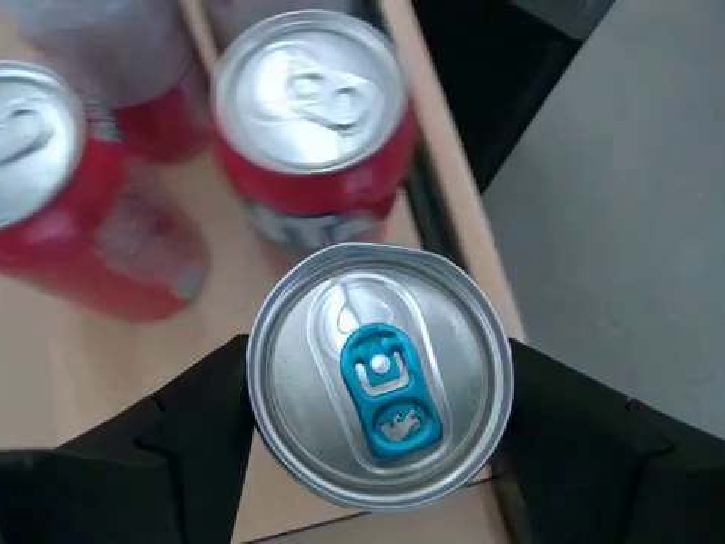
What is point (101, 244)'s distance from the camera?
14.6cm

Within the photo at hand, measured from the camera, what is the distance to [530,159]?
1217 millimetres

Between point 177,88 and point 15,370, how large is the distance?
16.3 centimetres

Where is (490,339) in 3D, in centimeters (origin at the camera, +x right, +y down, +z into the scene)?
(2.3, 1.2, 9.1)

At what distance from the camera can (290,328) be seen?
0.294 feet

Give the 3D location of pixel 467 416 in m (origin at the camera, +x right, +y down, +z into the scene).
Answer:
(0.018, 0.025, 0.087)

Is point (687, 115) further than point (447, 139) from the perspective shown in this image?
Yes

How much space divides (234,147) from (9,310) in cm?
19.8

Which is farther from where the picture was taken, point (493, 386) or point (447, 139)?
point (447, 139)

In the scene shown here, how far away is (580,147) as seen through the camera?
1236 mm

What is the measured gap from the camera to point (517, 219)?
116.6 cm

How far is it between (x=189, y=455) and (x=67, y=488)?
1.04 inches

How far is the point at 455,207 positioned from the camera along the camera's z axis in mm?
281

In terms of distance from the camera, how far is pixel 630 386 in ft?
3.48

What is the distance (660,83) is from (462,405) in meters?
1.52

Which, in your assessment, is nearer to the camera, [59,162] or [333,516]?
[59,162]

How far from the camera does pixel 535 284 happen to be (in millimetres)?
1118

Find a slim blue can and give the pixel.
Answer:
[379,370]
